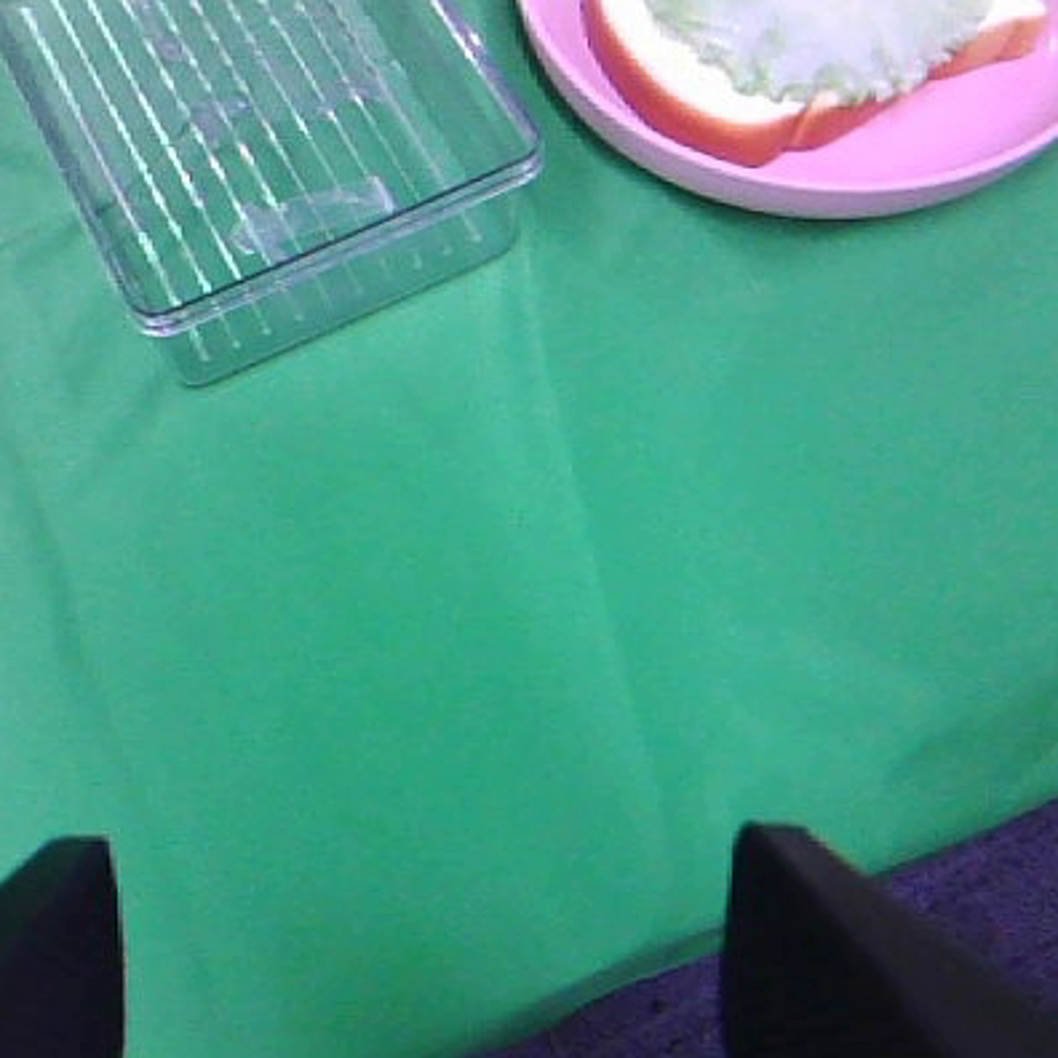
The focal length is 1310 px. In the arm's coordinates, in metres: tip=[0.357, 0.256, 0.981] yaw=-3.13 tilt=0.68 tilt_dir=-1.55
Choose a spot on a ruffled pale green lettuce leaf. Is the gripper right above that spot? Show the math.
Ruffled pale green lettuce leaf: at (781, 46)
Where the gripper would land: (405, 982)
Gap right in the image ≈ 0.120 m
Gap up in the image ≈ 0.294 m
Image right, in the arm's axes = (cos(yaw), sin(yaw)) = (cos(-3.13), sin(-3.13)) = (-1.000, -0.012)
Image up, in the arm's axes = (-sin(yaw), cos(yaw)) = (0.012, -1.000)
Move = gap right * image right + gap up * image up = 0.120 * (-1.000, -0.012) + 0.294 * (0.012, -1.000) = (-0.116, -0.295) m
New position = tip + move = (0.357, 0.256) + (-0.116, -0.295) = (0.241, -0.039) m
Length of the move = sqrt((-0.116)^2 + (-0.295)^2) = 0.317 m
Lined up (within 0.02 m)? 0.317 >= 0.02, so no
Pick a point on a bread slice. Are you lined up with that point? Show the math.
Bread slice: at (685, 100)
Where the gripper would land: (405, 982)
Gap right in the image ≈ 0.089 m
Gap up in the image ≈ 0.277 m
Image right, in the arm's axes = (cos(yaw), sin(yaw)) = (cos(-3.13), sin(-3.13)) = (-1.000, -0.012)
Image up, in the arm's axes = (-sin(yaw), cos(yaw)) = (0.012, -1.000)
Move = gap right * image right + gap up * image up = 0.089 * (-1.000, -0.012) + 0.277 * (0.012, -1.000) = (-0.086, -0.278) m
New position = tip + move = (0.357, 0.256) + (-0.086, -0.278) = (0.271, -0.022) m
Length of the move = sqrt((-0.086)^2 + (-0.278)^2) = 0.291 m
Lined up (within 0.02 m)? 0.291 >= 0.02, so no
